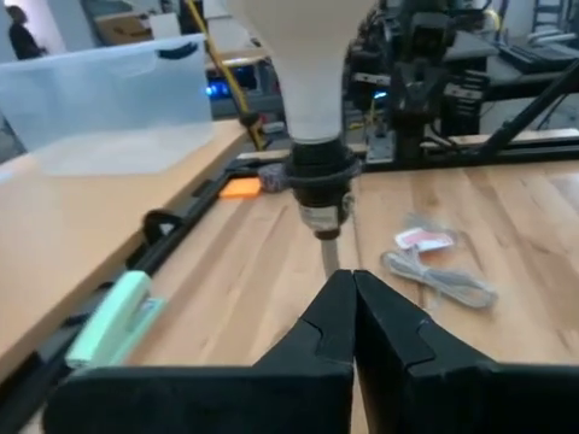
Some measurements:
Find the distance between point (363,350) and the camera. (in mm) 84 mm
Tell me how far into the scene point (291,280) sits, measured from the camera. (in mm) 491 mm
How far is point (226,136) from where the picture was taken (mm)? 1097 mm
